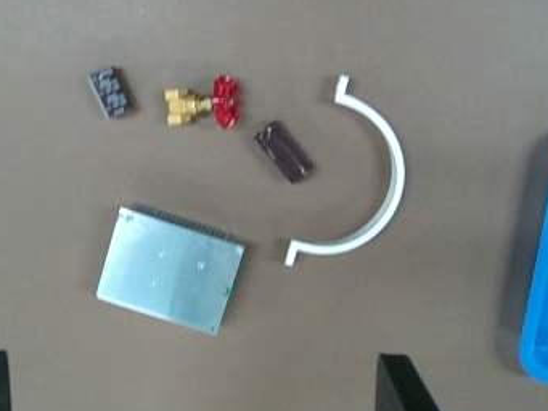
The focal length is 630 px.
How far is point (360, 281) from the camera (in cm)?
65.7
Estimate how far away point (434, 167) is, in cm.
63.5
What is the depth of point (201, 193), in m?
0.65
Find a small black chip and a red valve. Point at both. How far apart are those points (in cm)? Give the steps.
Small black chip: at (110, 89), depth ≈ 62.3 cm
Red valve: at (224, 89), depth ≈ 60.0 cm
Difference across the image ≈ 11.4 cm
Depth difference = 62.3 - 60.0 = 2.3 cm
Straight-line distance = √(difference across the image² + depth difference²) = √(11.4² + 2.3²) = 11.6 cm
